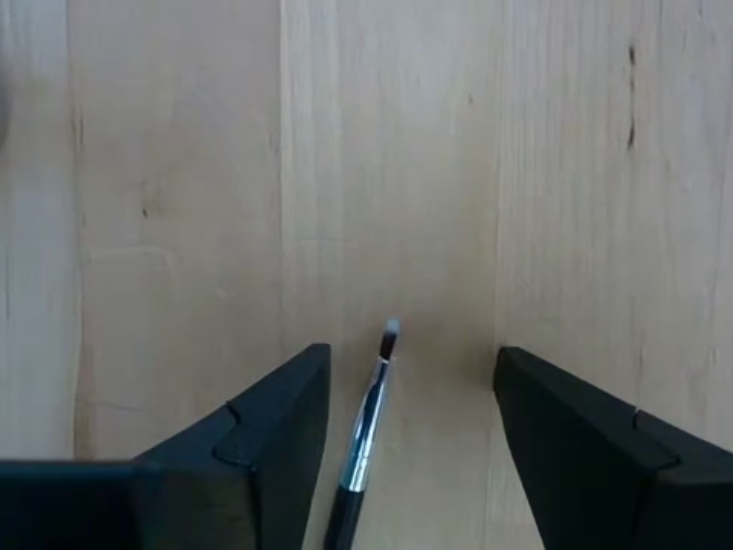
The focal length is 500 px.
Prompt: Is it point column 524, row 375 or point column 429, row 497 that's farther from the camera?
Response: Point column 429, row 497

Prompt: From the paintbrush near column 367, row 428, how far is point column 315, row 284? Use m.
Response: 0.035 metres

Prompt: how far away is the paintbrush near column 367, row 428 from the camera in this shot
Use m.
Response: 0.112 metres

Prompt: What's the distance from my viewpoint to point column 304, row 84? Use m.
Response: 0.106 metres

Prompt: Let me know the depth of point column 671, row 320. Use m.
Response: 0.106 metres

